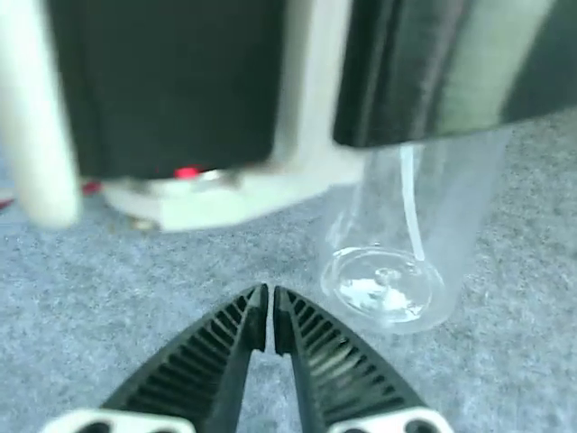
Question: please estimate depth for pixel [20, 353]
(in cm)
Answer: roughly 21.7 cm

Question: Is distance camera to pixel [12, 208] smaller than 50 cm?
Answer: yes

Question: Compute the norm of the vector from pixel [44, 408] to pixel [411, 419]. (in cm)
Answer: roughly 19.9 cm

